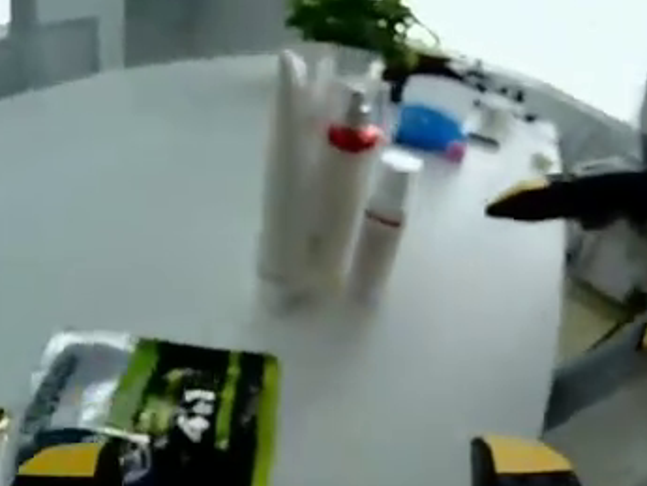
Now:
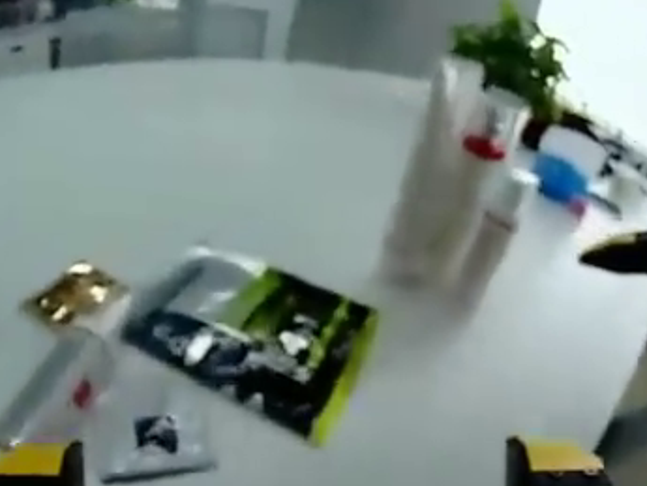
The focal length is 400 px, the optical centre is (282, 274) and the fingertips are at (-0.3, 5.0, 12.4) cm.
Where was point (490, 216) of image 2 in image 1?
[374, 216]
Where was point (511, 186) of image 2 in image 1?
[392, 175]
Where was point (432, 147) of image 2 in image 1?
[292, 153]
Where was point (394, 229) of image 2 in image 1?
[267, 257]
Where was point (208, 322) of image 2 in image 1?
[97, 429]
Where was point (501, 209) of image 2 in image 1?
[386, 205]
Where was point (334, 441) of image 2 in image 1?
out of view
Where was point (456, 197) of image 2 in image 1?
[330, 200]
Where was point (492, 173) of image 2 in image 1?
[366, 164]
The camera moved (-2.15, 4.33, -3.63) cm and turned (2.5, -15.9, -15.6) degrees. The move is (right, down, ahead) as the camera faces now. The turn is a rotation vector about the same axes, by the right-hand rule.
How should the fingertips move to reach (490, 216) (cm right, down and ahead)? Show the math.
In image 1: (374, 216)
Lens distortion: too large to triangulate
Depth by eye: about 27.5 cm
Right of the camera: about 16.0 cm
Down from the camera: about -4.4 cm
Offset = (right, down, depth) - fingertips = (16.0, -4.4, 27.5) - (-0.3, 5.0, 12.4) = (16.3, -9.4, 15.1) cm
Is that point where the fingertips would close? no
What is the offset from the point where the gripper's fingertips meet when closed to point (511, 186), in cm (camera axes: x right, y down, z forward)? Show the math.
In image 1: (392, 175)
Lens distortion: too large to triangulate
Depth by eye: about 26.0 cm
Right of the camera: about 17.2 cm
Down from the camera: about -6.6 cm
Offset = (right, down, depth) - fingertips = (17.2, -6.6, 26.0) - (-0.3, 5.0, 12.4) = (17.5, -11.6, 13.6) cm
Is that point where the fingertips would close? no
